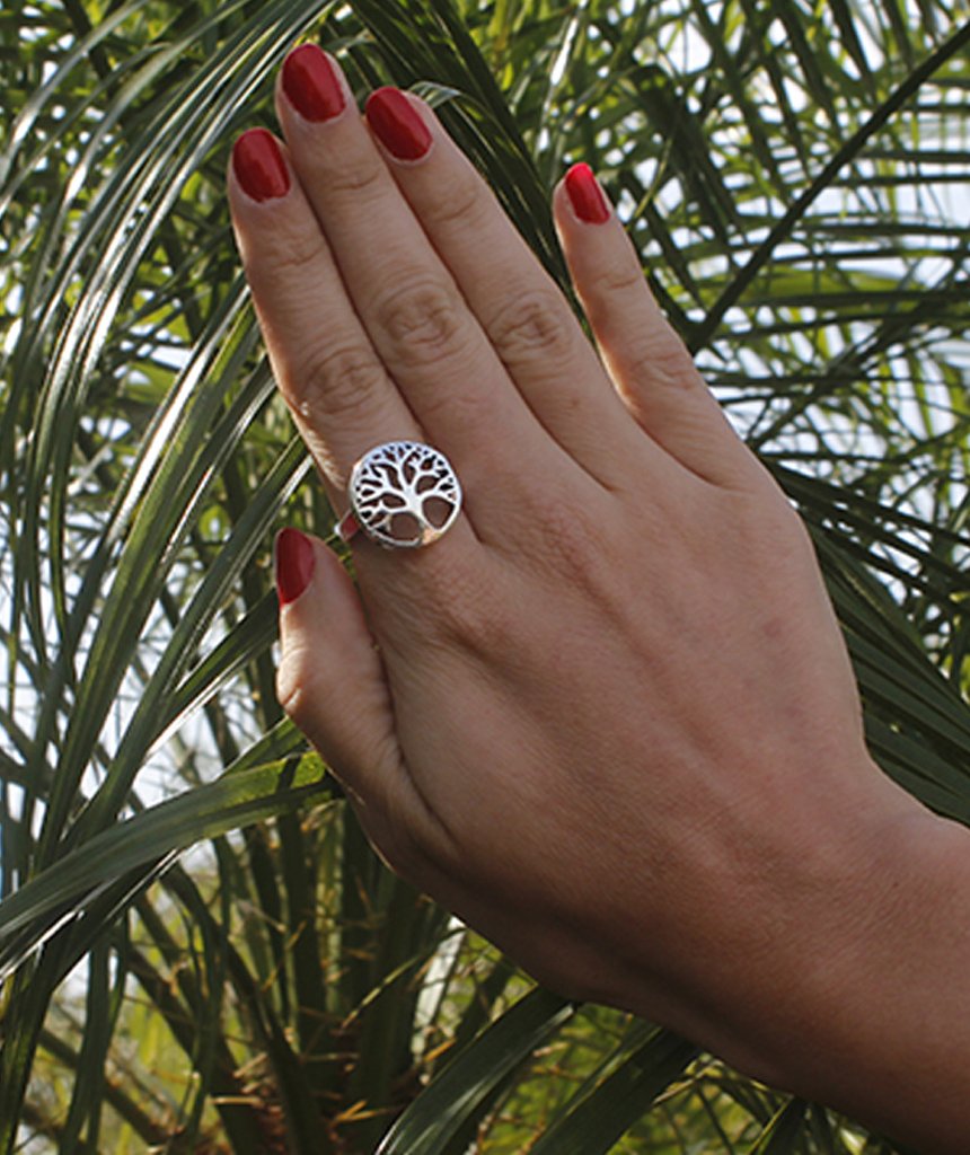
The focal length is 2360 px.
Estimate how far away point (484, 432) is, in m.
0.395
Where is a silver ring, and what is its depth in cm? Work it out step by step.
Position in the image: (402, 495)
Edge pixels: (337, 526), (456, 477)
Size in pixels = √((456 − 337)² + (526 − 477)²) = 129 px
Real size ≈ 2.1 cm
Depth = focal length × real size ÷ size in pixels = 2360 × 2.1 ÷ 129 = 38.4 cm
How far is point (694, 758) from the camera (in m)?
0.376
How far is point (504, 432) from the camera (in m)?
0.396
